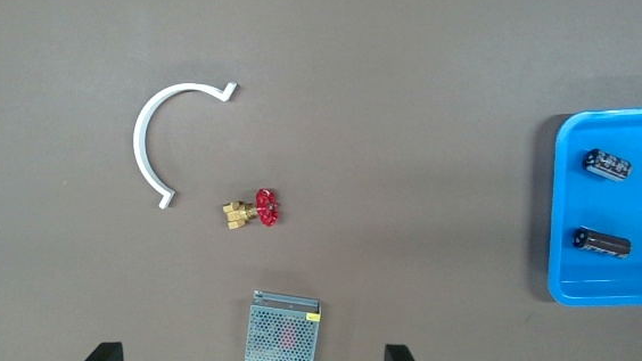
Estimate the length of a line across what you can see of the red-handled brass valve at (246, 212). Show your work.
Real size ≈ 7.5 cm
Opposite edges: (227, 219), (278, 203)
Size in the image = sqrt((278 - 227)^2 + (219 - 203)^2) = 53 px
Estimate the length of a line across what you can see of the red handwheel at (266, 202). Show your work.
Real size ≈ 4.9 cm
Opposite edges: (266, 189), (266, 226)
Size in the image = 226 - 189 = 37 px
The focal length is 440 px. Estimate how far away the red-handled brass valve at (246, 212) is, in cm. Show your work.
Depth = focal length * real size / size in the image = 440 * 7.5 / 53 = 62.3 cm
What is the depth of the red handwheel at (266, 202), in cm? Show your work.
Depth = focal length * real size / size in the image = 440 * 4.9 / 37 = 58.3 cm
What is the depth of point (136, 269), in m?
0.662
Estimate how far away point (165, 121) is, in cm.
61.9
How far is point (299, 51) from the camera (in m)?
0.592
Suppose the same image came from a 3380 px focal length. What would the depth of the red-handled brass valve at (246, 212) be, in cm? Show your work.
Depth = focal length * real size / size in the image = 3380 * 7.5 / 53 = 478.3 cm
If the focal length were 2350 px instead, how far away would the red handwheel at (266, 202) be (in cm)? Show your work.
Depth = focal length * real size / size in the image = 2350 * 4.9 / 37 = 311.2 cm
